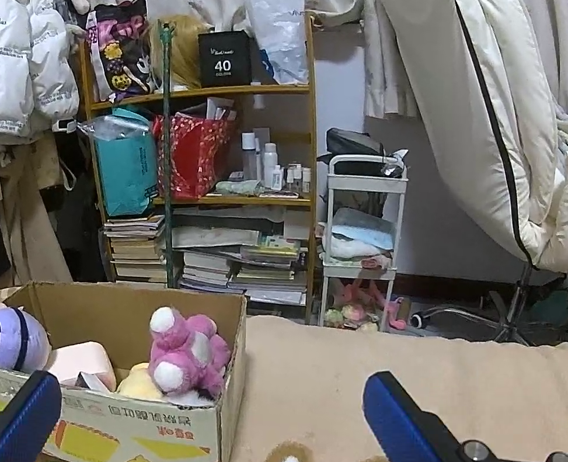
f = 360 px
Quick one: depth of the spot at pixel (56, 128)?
The depth is 87.7 cm.

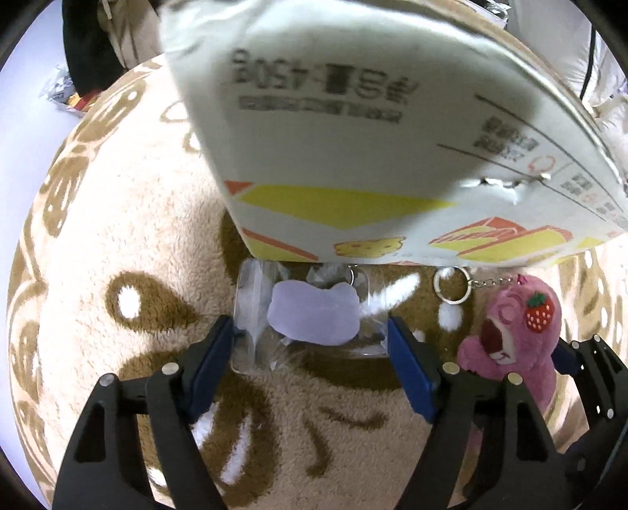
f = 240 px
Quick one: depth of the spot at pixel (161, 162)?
The depth is 12.8 cm.

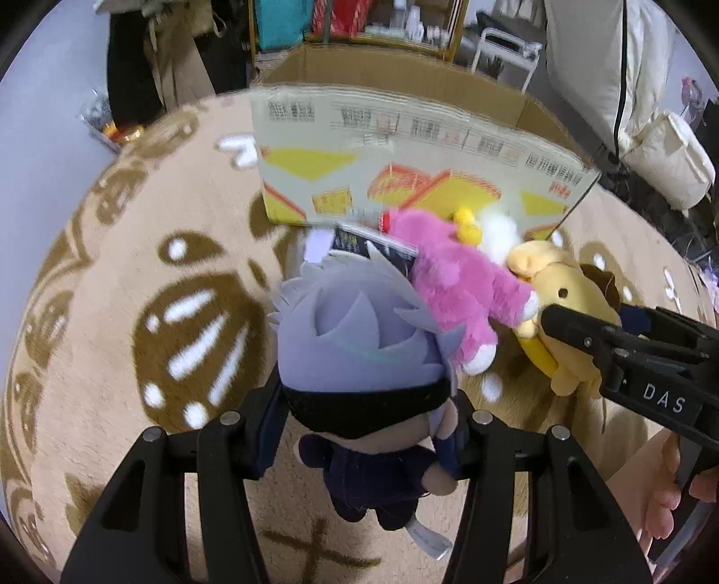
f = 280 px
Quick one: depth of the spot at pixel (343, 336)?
The depth is 7.9 cm.

